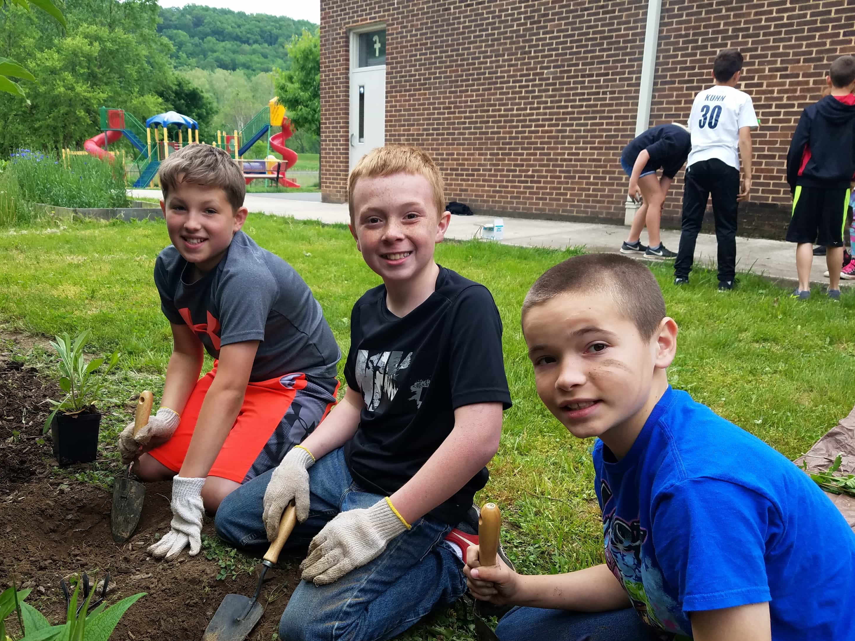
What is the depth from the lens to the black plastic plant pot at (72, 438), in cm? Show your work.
Edges: (61, 411), (61, 466)
Actual size across the line of sight ~ 23.0 cm
Apparent size = 466 - 411 = 55 px
Focal length ~ 720 px
Depth = focal length * actual size / apparent size = 720 * 23.0 / 55 = 301.1 cm
